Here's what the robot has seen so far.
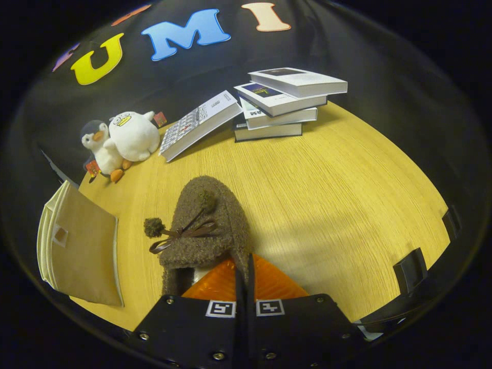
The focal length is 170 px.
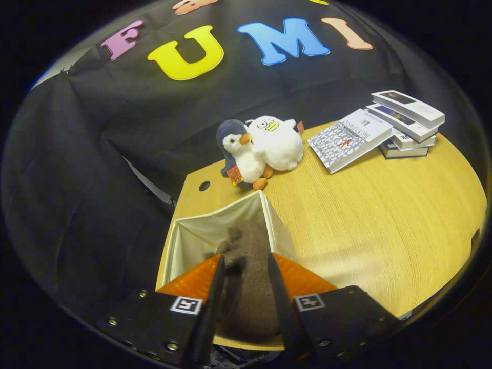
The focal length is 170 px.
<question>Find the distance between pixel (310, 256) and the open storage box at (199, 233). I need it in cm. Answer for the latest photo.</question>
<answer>They're about 24.0 cm apart.</answer>
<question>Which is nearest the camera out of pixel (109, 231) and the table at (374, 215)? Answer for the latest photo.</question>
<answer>The table at (374, 215) is the nearer one.</answer>
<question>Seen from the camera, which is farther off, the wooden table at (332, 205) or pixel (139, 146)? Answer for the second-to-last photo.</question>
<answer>Pixel (139, 146) is the more distant one.</answer>
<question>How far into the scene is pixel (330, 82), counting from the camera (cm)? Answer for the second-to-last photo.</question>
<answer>It's about 28.1 cm away.</answer>
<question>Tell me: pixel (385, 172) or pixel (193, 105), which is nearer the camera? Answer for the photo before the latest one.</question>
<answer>Pixel (385, 172) sits closer.</answer>
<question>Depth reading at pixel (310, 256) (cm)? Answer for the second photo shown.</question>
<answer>About 30.6 cm from the camera.</answer>
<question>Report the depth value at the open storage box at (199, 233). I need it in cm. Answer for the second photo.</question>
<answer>Depth: 32.0 cm.</answer>
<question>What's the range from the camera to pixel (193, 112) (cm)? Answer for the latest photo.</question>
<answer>Roughly 68.6 cm from the viewpoint.</answer>
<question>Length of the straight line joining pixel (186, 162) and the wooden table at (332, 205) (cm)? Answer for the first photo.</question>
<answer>My estimate is 34.3 cm.</answer>
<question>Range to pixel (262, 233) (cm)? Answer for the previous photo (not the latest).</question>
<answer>About 25.0 cm from the camera.</answer>
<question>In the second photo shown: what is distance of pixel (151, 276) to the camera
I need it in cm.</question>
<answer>I'd say 71.7 cm.</answer>
